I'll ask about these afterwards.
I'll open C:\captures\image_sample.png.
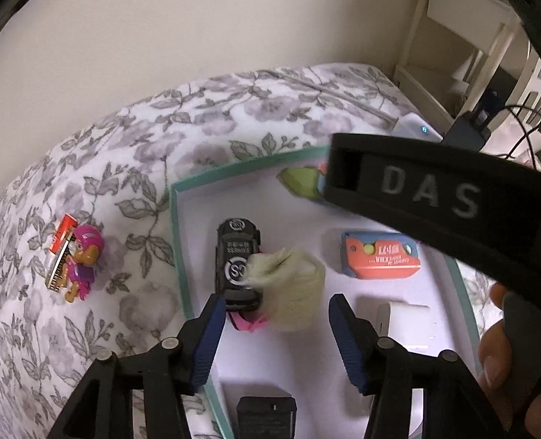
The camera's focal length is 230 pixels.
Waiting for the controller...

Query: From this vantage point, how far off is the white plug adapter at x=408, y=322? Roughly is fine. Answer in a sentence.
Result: It's 14 cm away.
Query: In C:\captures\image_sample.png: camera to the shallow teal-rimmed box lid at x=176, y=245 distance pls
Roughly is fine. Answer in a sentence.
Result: That's 18 cm.
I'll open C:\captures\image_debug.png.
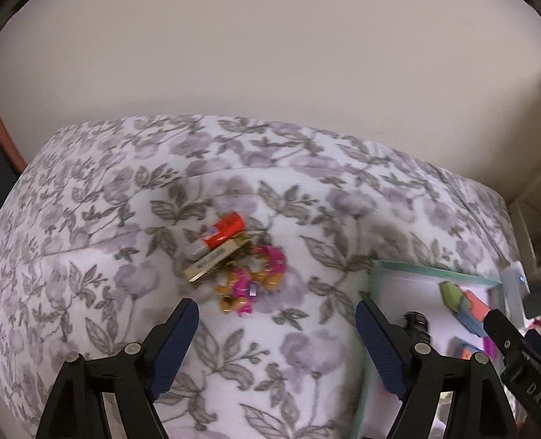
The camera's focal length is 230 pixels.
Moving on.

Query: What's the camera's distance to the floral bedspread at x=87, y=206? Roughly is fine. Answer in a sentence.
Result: It's roughly 29 cm from the lens.
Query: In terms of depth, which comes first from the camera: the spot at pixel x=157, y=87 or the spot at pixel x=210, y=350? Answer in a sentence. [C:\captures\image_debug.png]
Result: It looks like the spot at pixel x=210, y=350 is nearer.
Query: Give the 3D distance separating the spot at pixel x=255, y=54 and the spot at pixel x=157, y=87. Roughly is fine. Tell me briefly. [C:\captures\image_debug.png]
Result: ~22 cm
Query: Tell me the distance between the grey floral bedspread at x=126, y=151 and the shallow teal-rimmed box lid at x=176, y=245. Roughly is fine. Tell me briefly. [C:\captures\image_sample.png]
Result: roughly 19 cm
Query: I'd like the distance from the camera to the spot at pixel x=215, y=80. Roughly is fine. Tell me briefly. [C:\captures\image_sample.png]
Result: 33 cm or so.
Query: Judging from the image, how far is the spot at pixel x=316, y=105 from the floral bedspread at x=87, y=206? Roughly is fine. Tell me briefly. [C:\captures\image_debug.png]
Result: About 42 cm.
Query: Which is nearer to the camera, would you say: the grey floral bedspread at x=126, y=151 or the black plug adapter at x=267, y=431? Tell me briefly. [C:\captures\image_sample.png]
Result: Going with the black plug adapter.
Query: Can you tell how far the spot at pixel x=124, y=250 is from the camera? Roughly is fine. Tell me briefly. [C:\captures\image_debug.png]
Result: 25 cm from the camera.
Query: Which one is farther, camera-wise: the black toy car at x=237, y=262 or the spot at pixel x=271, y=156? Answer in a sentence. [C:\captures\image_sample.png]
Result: The spot at pixel x=271, y=156 sits farther back.
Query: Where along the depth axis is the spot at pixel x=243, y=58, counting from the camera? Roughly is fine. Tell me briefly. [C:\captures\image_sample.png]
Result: 34 cm.
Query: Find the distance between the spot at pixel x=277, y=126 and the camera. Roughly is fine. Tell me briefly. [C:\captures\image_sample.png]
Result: 27 cm, roughly.
